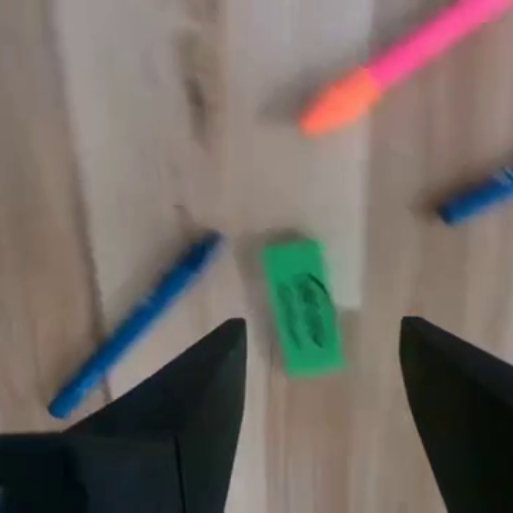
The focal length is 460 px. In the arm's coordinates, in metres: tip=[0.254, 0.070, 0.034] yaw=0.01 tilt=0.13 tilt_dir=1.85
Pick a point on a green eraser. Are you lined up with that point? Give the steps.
Green eraser: pixel (294, 258)
Where the gripper would land: (321, 282)
Error right in the image: about -0.009 m
Error up in the image: about 0.008 m
Image right, in the arm's axes = (cos(yaw), sin(yaw)) = (cos(0.01), sin(0.01)) = (1.000, 0.010)
Image up, in the arm's axes = (-sin(yaw), cos(yaw)) = (-0.010, 1.000)
Move = error right * image right + error up * image up = -0.009 * (1.000, 0.010) + 0.008 * (-0.010, 1.000) = (-0.009, 0.008) m
Goal = tip + move = (0.254, 0.070) + (-0.009, 0.008) = (0.245, 0.078) m
Distance to move = sqrt((-0.009)^2 + 0.008^2) = 0.012 m
Lined up (within 0.02 m)? 0.012 < 0.02, so yes
